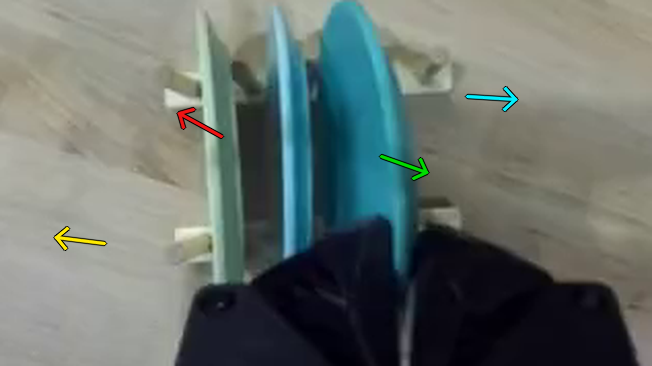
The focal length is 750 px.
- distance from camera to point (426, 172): 35 centimeters
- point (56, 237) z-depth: 35 centimeters
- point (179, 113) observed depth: 35 centimeters
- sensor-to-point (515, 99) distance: 35 centimeters
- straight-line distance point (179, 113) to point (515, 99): 15 centimeters
